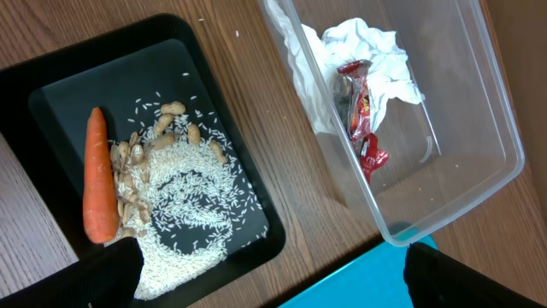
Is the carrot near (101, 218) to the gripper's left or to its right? That's left.
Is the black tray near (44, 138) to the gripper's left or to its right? That's left.
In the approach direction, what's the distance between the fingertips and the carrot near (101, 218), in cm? 14.2 cm forward.
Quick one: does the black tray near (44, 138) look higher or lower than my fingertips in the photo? In the photo, the black tray near (44, 138) appears higher than the fingertips.
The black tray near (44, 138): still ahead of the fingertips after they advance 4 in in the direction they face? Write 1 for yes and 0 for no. 1
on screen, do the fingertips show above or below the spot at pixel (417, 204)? The fingertips appear below the spot at pixel (417, 204) in the 2D image.
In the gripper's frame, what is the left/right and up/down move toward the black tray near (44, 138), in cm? Shift 23.0 cm left and 3.3 cm down.
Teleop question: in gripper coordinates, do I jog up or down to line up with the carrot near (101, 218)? Go down.
